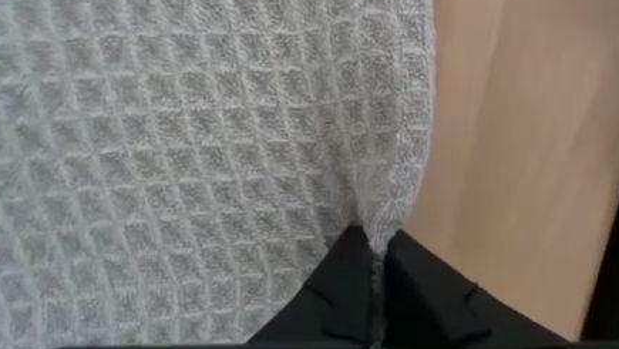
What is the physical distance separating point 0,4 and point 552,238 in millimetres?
128

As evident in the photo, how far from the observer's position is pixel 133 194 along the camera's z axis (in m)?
0.098

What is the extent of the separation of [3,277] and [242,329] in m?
0.051

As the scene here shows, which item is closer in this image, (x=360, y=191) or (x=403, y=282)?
(x=403, y=282)

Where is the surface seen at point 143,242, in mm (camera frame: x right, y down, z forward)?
(-35, 15, 100)

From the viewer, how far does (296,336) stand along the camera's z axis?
0.194 ft

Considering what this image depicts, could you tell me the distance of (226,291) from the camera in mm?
104

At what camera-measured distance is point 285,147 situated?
100mm

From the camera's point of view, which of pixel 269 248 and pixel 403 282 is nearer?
pixel 403 282

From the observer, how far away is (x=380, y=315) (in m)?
0.090

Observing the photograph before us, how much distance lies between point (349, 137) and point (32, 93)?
0.209 feet

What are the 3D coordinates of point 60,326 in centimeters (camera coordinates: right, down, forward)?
(-5.4, 3.3, 10.1)

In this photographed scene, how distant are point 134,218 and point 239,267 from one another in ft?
0.081

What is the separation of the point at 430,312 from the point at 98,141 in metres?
0.072

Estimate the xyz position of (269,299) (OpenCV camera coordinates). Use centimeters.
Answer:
(-0.9, 2.9, 10.6)

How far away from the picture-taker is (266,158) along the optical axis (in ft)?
0.327

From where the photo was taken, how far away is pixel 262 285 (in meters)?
0.105

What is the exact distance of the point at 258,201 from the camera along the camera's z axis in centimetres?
10.1

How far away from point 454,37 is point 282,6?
0.037m

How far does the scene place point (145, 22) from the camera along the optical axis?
0.091 meters
